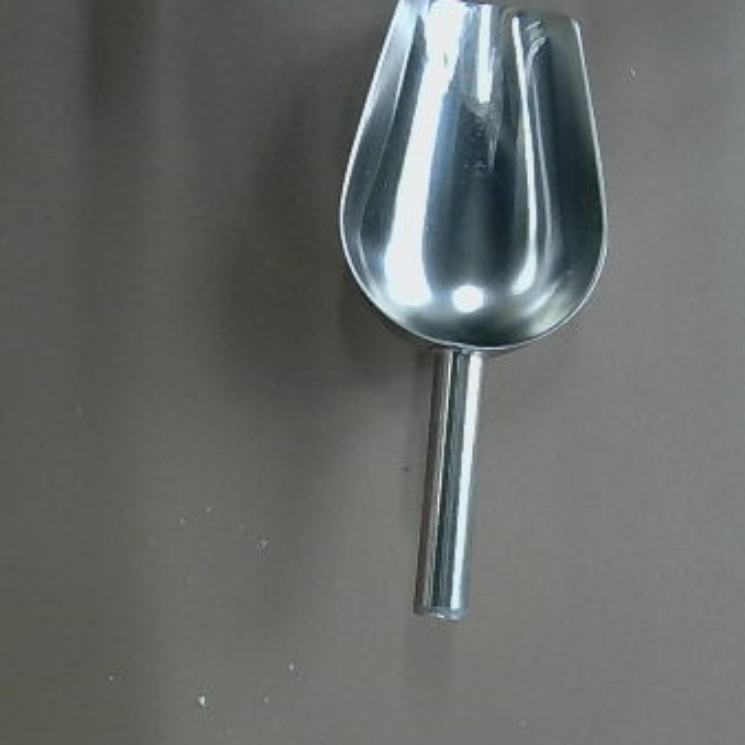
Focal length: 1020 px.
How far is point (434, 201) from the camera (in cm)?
37.8
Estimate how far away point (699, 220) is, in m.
0.407
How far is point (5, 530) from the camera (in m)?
0.392
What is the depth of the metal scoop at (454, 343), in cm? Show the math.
Real span ≈ 22.8 cm
Edge pixels: (415, 604), (506, 9)
Span in pixels = √((506 - 415)² + (604 - 9)²) = 602 px
Depth = focal length × real span / span in pixels = 1020 × 22.8 / 602 = 38.6 cm
